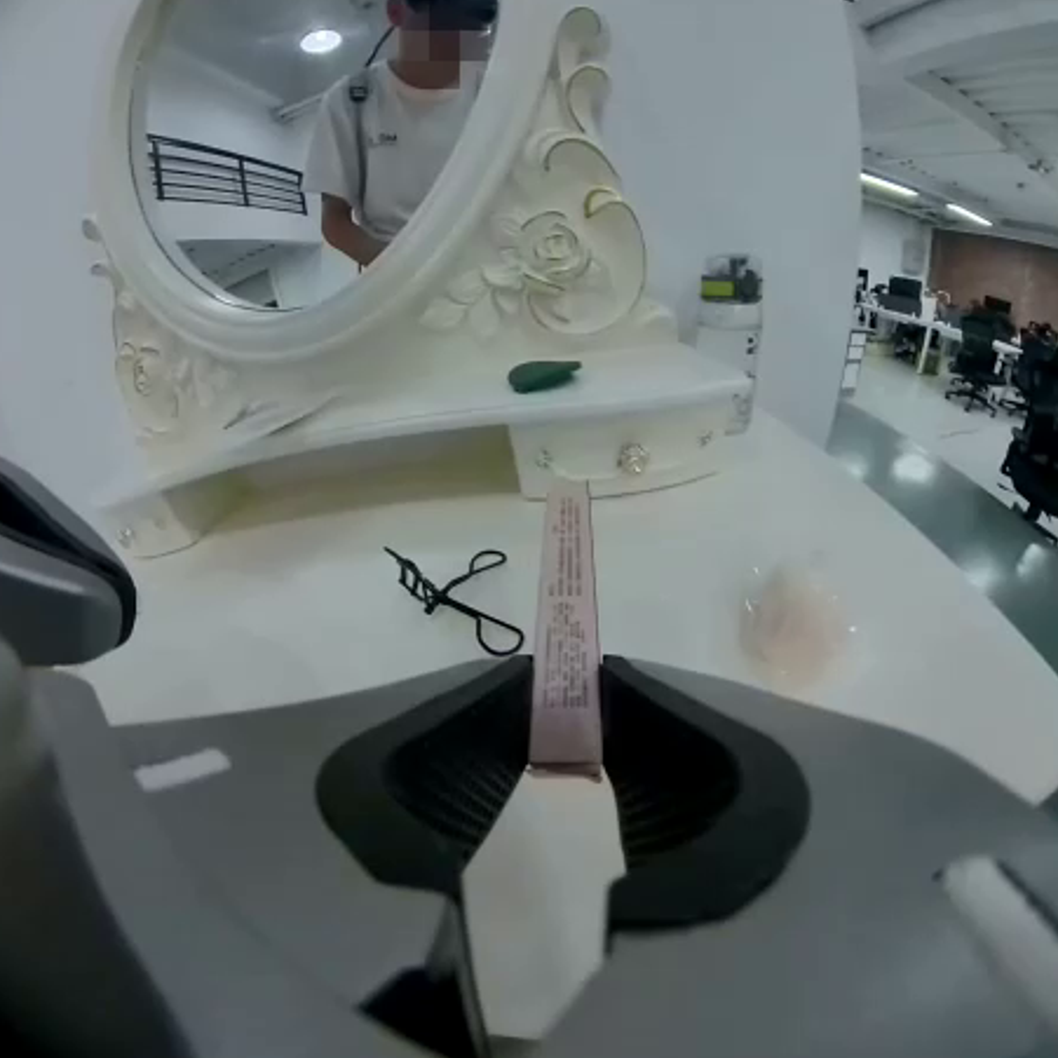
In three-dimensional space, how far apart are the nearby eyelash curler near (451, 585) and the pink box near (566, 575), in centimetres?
Best guess: 11.7 cm.
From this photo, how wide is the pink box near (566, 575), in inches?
The pink box near (566, 575): about 0.8 in.
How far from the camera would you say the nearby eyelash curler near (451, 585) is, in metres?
I'd say 0.213 m.
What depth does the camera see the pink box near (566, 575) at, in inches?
Somewhere near 5.0 in.
